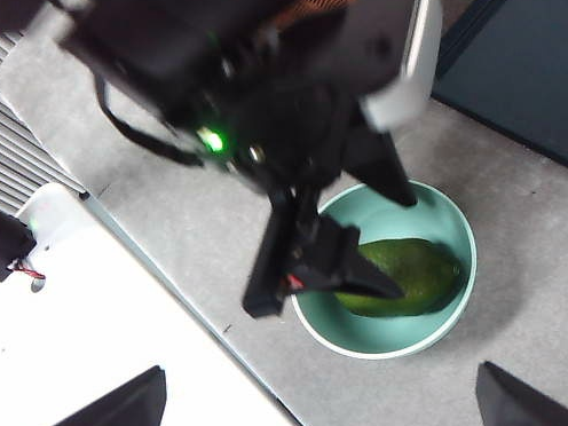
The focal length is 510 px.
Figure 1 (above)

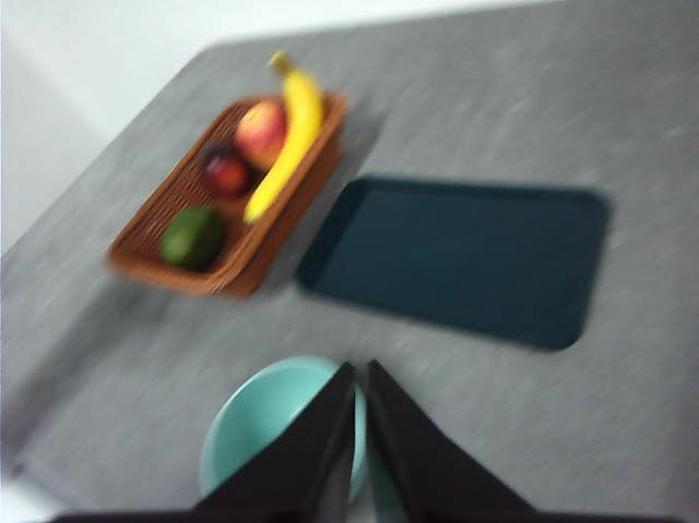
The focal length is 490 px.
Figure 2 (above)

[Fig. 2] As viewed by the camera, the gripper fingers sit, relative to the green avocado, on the right.
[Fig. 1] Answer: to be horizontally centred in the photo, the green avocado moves left.
